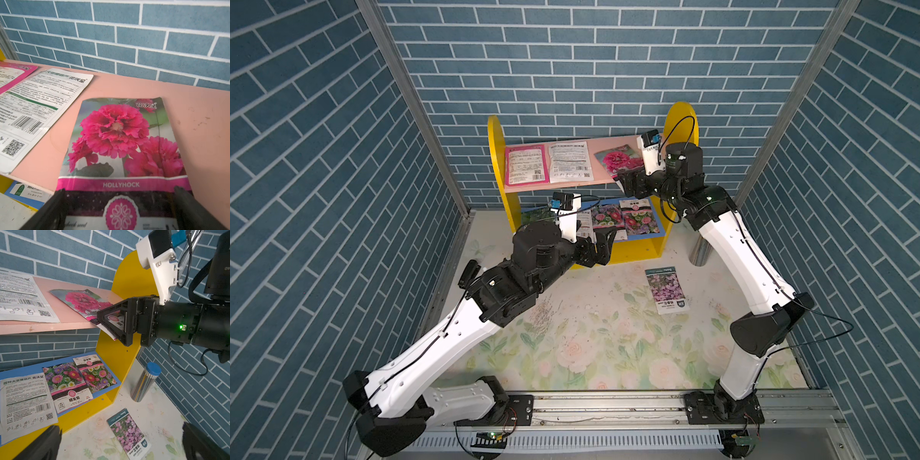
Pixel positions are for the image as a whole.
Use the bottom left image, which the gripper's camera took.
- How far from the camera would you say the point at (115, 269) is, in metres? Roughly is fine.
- About 0.54 m
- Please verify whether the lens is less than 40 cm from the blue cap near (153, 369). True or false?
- False
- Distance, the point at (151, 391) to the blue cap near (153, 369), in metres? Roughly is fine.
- About 0.24 m
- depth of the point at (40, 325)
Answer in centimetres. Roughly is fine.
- About 19 cm
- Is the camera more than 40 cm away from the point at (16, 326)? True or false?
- False
